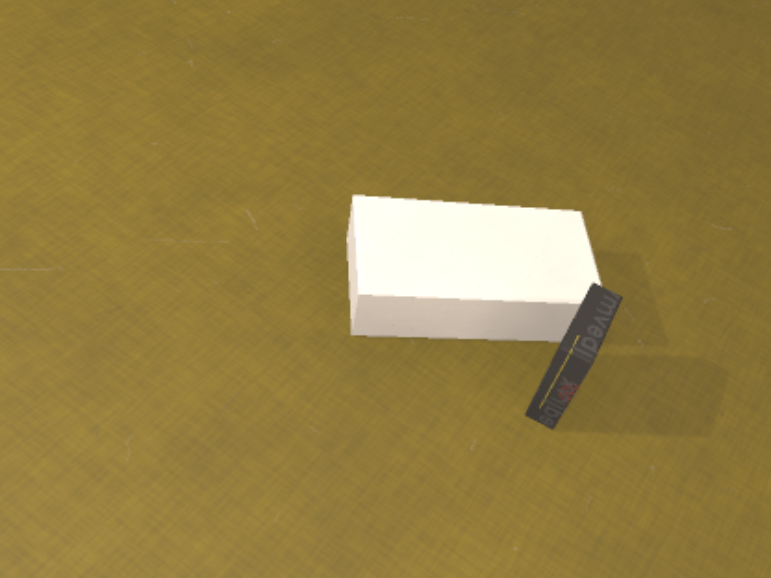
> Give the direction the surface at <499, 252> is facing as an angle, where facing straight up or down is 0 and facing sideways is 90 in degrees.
0 degrees.
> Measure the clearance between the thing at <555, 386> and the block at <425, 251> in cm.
0.6 centimeters.
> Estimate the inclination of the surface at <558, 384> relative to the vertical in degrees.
0 degrees.
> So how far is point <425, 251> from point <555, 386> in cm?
8.4 centimeters.
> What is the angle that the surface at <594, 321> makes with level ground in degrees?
0 degrees.
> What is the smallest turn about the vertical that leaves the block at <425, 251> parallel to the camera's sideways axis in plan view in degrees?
3 degrees.
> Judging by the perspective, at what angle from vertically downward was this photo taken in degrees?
40 degrees.
